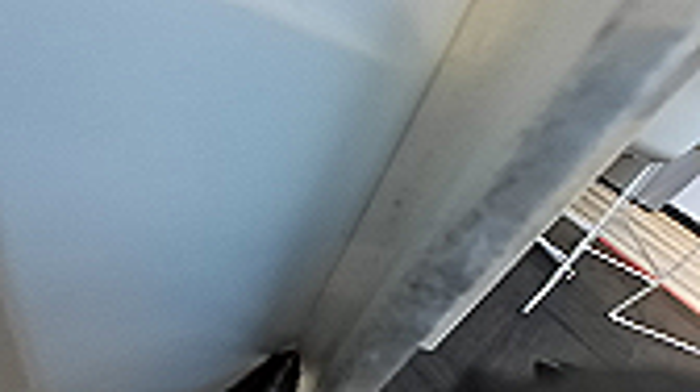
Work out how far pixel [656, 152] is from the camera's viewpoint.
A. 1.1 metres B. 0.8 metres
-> A.
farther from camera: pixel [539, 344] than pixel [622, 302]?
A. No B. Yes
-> A.
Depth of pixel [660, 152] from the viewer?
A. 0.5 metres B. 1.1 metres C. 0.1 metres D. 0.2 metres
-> B.
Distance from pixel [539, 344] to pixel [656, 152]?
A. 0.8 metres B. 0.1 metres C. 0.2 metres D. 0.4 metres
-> A.
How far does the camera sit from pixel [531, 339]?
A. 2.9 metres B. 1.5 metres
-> B.
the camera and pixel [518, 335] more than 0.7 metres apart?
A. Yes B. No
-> A.
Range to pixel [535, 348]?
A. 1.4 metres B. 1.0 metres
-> A.
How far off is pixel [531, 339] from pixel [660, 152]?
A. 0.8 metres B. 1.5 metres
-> A.
